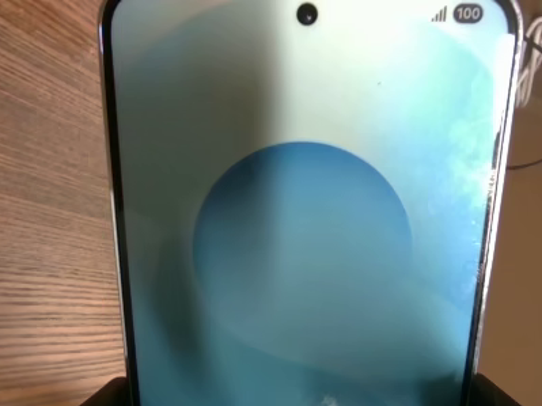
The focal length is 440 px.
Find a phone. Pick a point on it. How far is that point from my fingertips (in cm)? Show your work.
Where the fingertips would meet: at (294, 401), depth ≈ 9.5 cm
Phone: at (307, 114), depth ≈ 7.6 cm
Ahead = object depth - fingertip depth = 7.6 - 9.5 = -1.9 cm
Right of the fingertips ≈ 0.2 cm
Down from the fingertips ≈ -5.6 cm
Total distance = sqrt(ahead^2 + right^2 + down^2) = sqrt((-1.9)^2 + 0.2^2 + (-5.6)^2) = 5.9 cm
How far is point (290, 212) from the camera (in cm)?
7.9
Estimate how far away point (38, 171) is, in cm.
22.5
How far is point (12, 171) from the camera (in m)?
0.21
